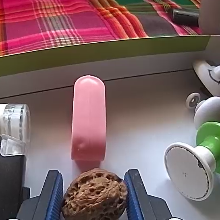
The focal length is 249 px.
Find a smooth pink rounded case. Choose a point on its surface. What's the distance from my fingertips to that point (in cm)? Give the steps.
Where the fingertips would meet: at (92, 178), depth ≈ 13.1 cm
Smooth pink rounded case: at (89, 118), depth ≈ 12.7 cm
Ahead = object depth - fingertip depth = 12.7 - 13.1 = -0.4 cm
Right of the fingertips ≈ -0.1 cm
Down from the fingertips ≈ -3.2 cm
Total distance = √(ahead² + right² + down²) = √((-0.4)² + (-0.1)² + (-3.2)²) = 3.2 cm
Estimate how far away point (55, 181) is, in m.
0.110
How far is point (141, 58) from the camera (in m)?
0.167
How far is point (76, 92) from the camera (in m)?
0.135
